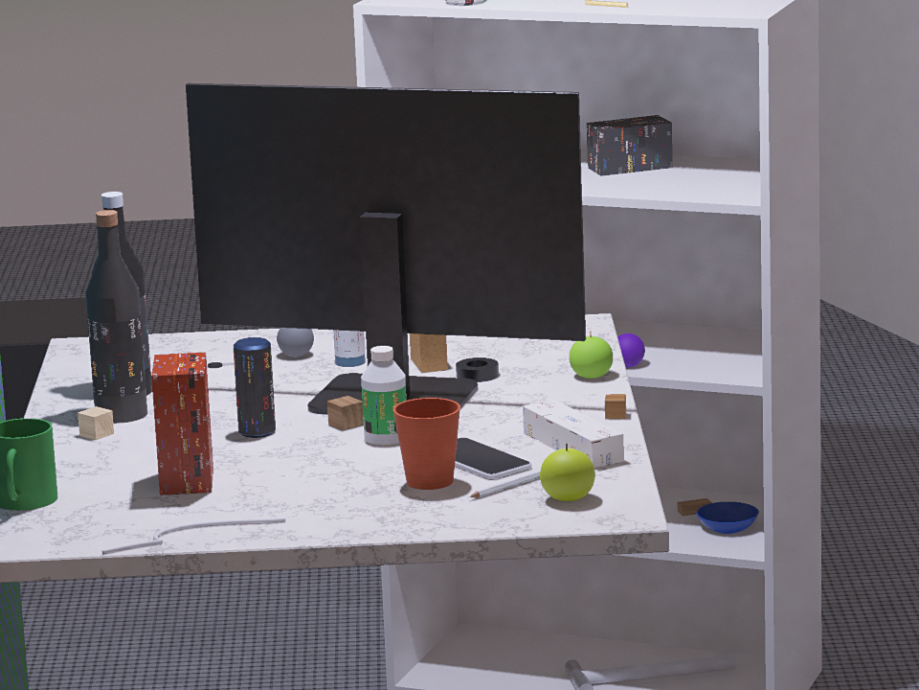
Tell me how far it is between the phone at (487, 460) and the can at (254, 387).
=> 0.36 metres
Depth to the pencil at (505, 485), please.
=> 4.08 metres
Please determine how far apart the surface at (463, 503) and the surface at (207, 492) are.
=> 0.35 metres
Could you estimate how far the surface at (288, 270) is from the camera?
=> 4.46 metres
How far away from the viewer does the phone at (487, 460) sit?
=> 4.17 metres
